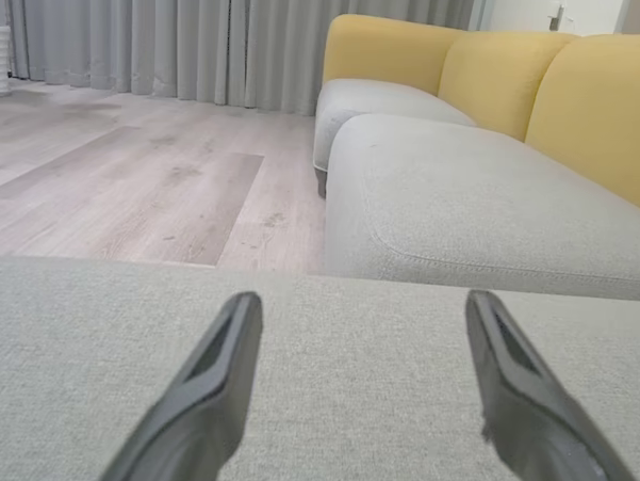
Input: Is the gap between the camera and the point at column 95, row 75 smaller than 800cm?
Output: yep
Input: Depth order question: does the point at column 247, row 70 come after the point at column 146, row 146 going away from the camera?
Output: yep
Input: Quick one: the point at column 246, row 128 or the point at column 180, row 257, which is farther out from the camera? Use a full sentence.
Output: Between the point at column 246, row 128 and the point at column 180, row 257, the one that lies farther from the camera is the point at column 246, row 128.
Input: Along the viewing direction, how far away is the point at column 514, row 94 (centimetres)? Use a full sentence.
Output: The z-distance from the camera to the point at column 514, row 94 is 167cm.
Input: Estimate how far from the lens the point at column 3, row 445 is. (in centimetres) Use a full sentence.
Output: Along the camera's viewing axis, the point at column 3, row 445 is 23cm out.
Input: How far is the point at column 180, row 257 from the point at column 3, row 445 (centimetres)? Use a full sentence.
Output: The straight-line distance between the point at column 180, row 257 and the point at column 3, row 445 is 108cm.
